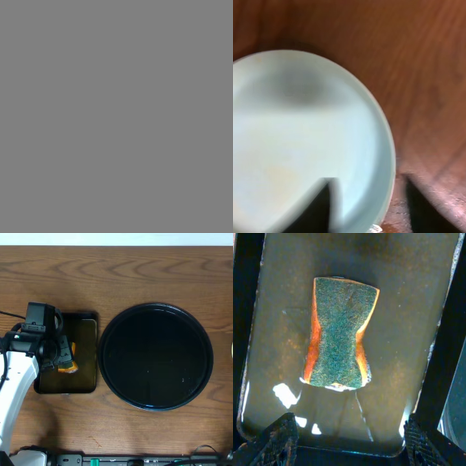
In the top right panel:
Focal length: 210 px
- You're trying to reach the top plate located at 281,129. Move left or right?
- Left
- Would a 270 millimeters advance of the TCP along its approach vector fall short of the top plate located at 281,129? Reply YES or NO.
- NO
